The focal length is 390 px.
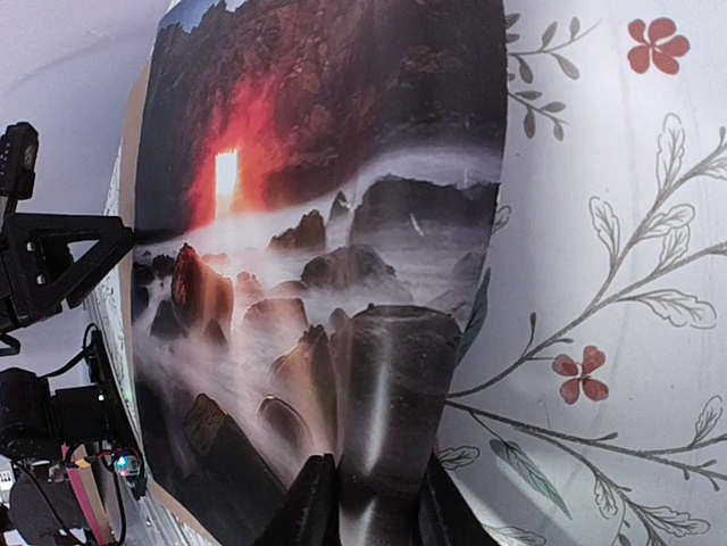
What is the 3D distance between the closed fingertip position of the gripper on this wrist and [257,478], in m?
0.090

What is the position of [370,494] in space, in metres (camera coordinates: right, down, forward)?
(0.001, 0.051, 0.079)

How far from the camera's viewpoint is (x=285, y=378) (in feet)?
0.452

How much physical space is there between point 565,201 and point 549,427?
5.3cm

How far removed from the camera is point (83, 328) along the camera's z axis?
48.9cm

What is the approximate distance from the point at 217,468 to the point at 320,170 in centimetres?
16.6

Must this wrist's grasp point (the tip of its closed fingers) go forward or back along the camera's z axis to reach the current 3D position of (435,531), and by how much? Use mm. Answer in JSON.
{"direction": "back", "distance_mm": 34}

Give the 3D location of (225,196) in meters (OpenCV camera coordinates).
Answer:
(-0.064, -0.034, 0.166)

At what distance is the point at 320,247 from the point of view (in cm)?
12.5

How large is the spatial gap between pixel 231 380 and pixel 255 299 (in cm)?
4.5

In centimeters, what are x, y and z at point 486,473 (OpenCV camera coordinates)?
(3.2, 5.4, 9.0)

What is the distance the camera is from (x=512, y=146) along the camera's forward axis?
0.285 feet

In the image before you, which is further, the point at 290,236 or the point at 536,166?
the point at 290,236

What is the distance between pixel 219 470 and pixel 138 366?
0.421 feet

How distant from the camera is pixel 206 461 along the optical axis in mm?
191

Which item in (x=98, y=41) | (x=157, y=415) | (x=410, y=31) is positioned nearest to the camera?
(x=410, y=31)

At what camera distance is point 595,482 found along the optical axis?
7.1 centimetres

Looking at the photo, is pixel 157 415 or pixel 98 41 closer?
pixel 157 415

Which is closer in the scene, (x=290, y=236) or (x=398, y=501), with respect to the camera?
(x=398, y=501)

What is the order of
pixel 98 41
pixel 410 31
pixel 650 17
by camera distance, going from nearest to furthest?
pixel 650 17 < pixel 410 31 < pixel 98 41

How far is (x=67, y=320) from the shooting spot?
1.591 feet

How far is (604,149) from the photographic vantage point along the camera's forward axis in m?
0.072

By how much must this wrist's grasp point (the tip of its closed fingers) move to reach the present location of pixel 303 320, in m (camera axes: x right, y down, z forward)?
(-0.022, -0.036, 0.037)

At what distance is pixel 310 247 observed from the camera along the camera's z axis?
0.420ft

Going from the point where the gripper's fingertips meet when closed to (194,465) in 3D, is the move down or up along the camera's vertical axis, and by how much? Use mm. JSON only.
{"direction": "down", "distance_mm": 68}

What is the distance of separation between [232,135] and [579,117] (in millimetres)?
144

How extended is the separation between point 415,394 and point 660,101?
0.283ft
